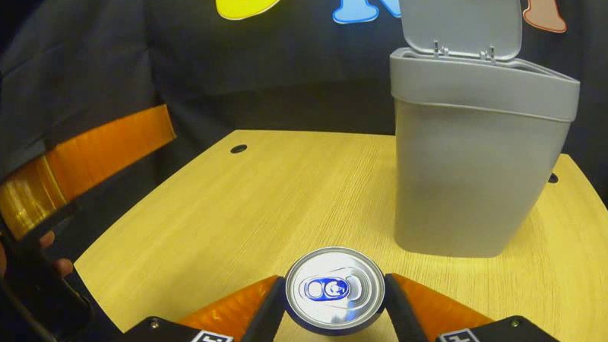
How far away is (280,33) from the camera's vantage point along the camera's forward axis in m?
0.551

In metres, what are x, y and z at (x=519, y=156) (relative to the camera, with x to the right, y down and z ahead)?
(0.211, -0.018, 0.168)

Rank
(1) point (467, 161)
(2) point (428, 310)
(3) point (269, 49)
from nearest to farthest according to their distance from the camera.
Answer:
(2) point (428, 310) < (1) point (467, 161) < (3) point (269, 49)

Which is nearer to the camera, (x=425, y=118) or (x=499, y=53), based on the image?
(x=425, y=118)

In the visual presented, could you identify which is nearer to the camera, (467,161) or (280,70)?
(467,161)

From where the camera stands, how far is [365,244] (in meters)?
0.353

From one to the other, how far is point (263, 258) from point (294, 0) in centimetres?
66.6

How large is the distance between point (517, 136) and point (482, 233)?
16.9 cm

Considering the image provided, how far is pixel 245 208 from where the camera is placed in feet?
1.557

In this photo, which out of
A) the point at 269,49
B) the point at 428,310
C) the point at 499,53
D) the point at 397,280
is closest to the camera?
the point at 428,310

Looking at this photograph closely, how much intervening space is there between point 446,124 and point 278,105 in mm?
580

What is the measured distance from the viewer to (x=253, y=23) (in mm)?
548

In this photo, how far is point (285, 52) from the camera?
1.915 feet

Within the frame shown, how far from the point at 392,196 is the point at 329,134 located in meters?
0.330

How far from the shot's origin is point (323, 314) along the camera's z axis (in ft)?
0.368

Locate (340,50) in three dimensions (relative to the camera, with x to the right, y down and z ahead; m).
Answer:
(0.081, -0.342, 0.529)

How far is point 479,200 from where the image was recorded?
8.72 inches

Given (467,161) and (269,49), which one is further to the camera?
(269,49)

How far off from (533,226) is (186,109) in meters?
1.040

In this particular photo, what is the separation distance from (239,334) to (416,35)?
428mm

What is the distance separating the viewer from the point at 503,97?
0.468 ft

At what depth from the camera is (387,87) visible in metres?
0.544

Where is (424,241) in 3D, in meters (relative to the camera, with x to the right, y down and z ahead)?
(0.168, 0.113, 0.296)
